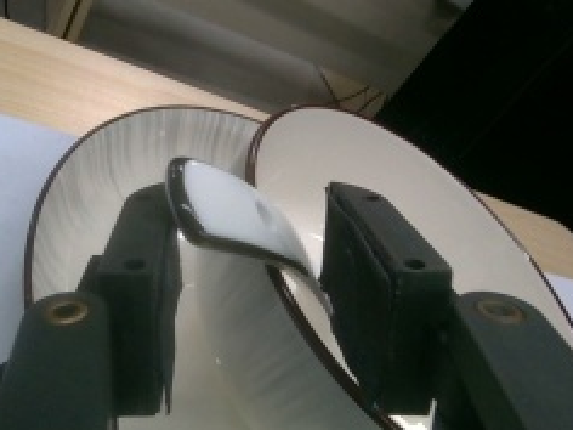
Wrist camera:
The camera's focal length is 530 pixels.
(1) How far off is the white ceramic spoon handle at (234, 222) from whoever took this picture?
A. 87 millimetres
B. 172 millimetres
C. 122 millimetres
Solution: A
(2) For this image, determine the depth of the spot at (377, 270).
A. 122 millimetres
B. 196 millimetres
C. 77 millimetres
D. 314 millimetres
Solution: C
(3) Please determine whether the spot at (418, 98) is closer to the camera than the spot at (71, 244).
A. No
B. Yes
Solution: A
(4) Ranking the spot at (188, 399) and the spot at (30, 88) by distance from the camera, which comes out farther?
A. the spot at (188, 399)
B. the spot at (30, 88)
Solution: B
